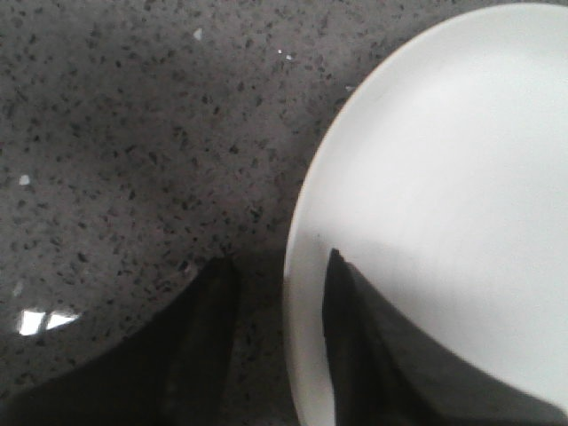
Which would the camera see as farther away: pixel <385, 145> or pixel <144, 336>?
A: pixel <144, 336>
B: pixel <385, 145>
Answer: B
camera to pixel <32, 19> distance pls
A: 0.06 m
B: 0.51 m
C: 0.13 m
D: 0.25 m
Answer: C
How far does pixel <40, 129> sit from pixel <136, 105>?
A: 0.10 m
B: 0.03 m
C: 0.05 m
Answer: B
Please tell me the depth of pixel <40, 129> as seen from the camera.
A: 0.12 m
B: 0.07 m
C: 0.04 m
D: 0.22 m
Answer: A
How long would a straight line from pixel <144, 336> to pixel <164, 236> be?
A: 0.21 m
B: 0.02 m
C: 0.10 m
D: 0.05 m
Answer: D
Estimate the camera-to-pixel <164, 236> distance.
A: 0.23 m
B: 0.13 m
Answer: B
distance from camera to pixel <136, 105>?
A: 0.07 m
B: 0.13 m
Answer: B
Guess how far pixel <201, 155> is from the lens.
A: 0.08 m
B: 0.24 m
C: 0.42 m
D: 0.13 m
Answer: D
